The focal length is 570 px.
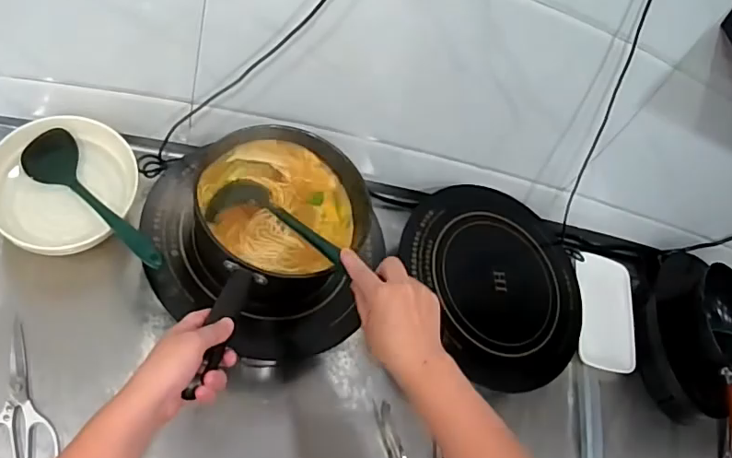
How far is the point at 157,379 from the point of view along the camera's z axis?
42.3 centimetres

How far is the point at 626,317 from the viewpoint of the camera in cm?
97.6

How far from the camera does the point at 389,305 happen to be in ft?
1.71

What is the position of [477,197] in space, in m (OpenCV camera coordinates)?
(0.182, -0.050, 0.907)

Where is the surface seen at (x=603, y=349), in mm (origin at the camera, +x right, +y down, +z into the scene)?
(433, 202, 931)

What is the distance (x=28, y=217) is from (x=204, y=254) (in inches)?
9.81

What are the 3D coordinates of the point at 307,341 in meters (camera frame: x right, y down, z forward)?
(-0.081, 0.160, 0.796)

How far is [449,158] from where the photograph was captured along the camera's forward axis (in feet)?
2.83

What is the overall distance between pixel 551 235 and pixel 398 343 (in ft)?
1.64

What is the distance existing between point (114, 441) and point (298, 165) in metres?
0.43

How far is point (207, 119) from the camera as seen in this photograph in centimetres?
75.8

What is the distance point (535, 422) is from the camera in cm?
82.1

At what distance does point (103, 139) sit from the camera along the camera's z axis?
718 millimetres

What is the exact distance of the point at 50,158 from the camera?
2.267 feet

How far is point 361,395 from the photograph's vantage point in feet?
2.39

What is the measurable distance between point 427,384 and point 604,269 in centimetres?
63.8

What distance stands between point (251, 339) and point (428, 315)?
1.268 feet
